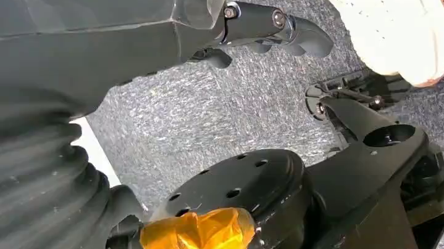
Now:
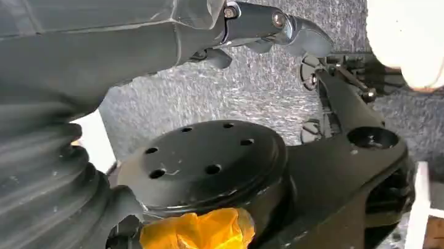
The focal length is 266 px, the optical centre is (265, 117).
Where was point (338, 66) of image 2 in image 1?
[340, 88]
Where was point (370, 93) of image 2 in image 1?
[376, 101]
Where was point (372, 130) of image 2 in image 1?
[386, 130]
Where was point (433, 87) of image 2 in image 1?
[436, 77]
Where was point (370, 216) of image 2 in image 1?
[412, 212]
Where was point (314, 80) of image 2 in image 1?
[321, 109]
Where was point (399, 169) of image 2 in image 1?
[425, 156]
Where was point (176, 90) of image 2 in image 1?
[197, 159]
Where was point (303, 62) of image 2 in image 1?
[307, 96]
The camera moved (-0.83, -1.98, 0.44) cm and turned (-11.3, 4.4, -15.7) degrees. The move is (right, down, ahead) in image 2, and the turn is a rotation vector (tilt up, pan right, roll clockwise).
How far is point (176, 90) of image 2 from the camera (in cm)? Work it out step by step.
In image 1: (197, 159)
Lens distortion: small
With the camera's turn undone = (197, 159) rotated by (11.3, -4.4, 15.7) degrees = (173, 84)
Shift in y = 84 − 90 = -6 px, too small to triangulate
Depth ≈ 79.6 cm
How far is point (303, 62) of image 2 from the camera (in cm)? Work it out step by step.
In image 1: (307, 96)
Lens distortion: small
With the camera's turn undone = (307, 96) rotated by (11.3, -4.4, 15.7) degrees = (299, 53)
Shift in y = 53 − 62 = -9 px, too small to triangulate
Depth ≈ 53.7 cm
